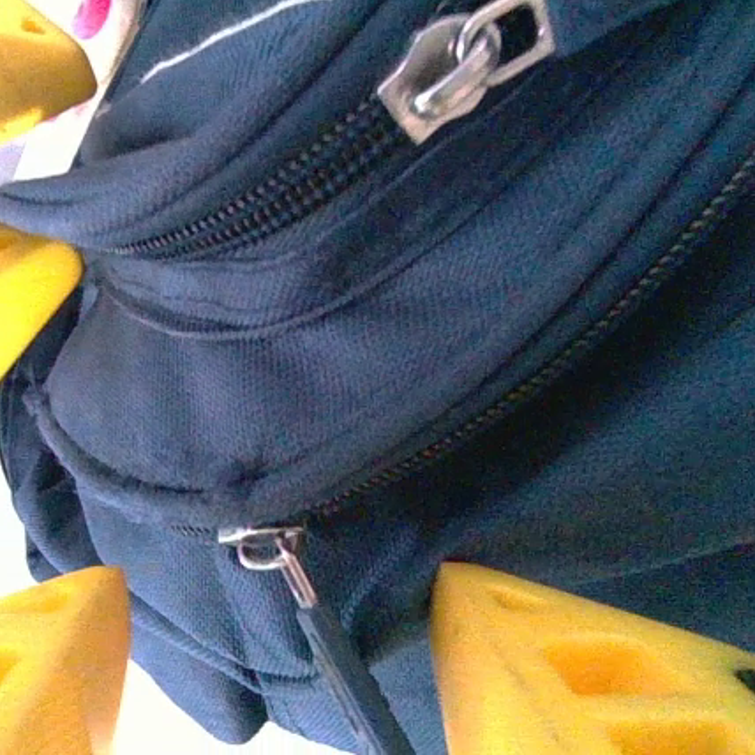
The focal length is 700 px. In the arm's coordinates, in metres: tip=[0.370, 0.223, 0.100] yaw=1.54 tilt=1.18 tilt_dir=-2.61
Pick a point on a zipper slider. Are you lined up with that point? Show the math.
Zipper slider: at (261, 547)
Where the gripper would land if lowered straight down: (280, 601)
Error right in the picture: about 0.001 m
Error up in the picture: about 0.006 m
Picture right, in the arm's axes = (cos(yaw), sin(yaw)) = (cos(1.54), sin(1.54)) = (0.031, 1.000)
Picture up, in the arm's axes = (-sin(yaw), cos(yaw)) = (-1.000, 0.031)
Move = error right * picture right + error up * picture up = 0.001 * (0.031, 1.000) + 0.006 * (-1.000, 0.031) = (-0.006, 0.001) m
Goal = tip + move = (0.370, 0.223) + (-0.006, 0.001) = (0.364, 0.224) m
Length of the move = sqrt((-0.006)^2 + 0.001^2) = 0.006 m
Lined up (within 0.02 m)? 0.006 < 0.02, so yes
